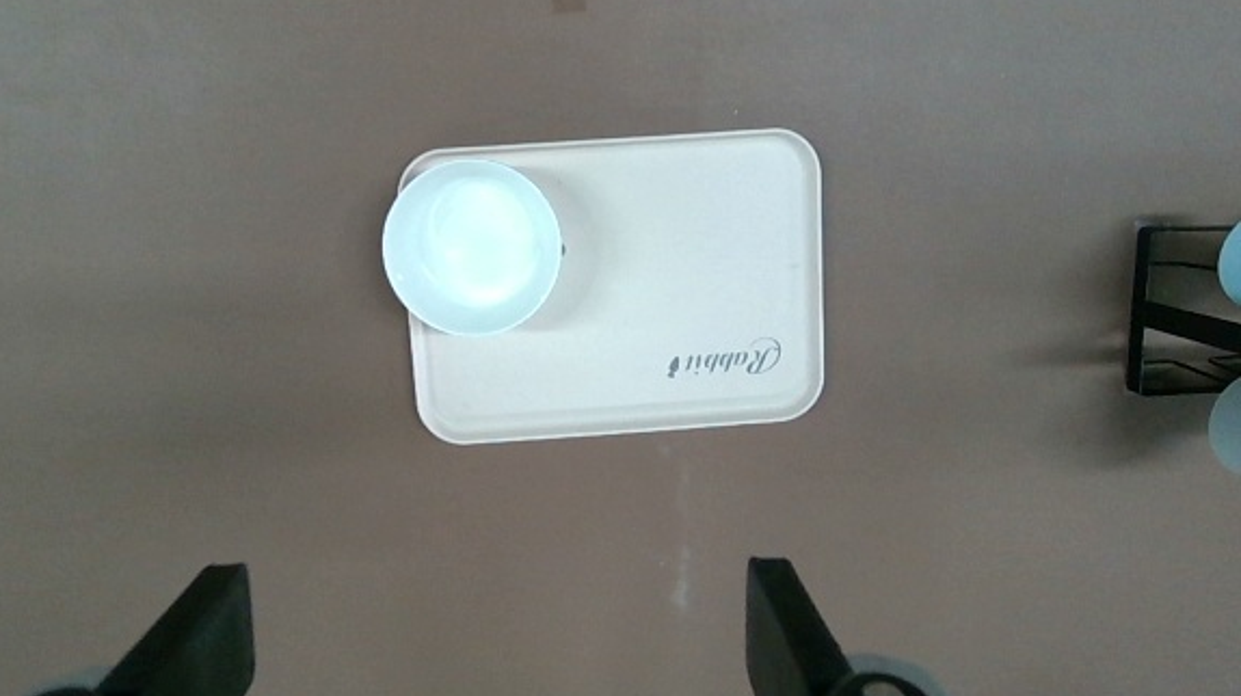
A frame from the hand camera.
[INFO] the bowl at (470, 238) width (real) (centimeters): 12.0
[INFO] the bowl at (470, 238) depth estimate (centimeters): 59.4
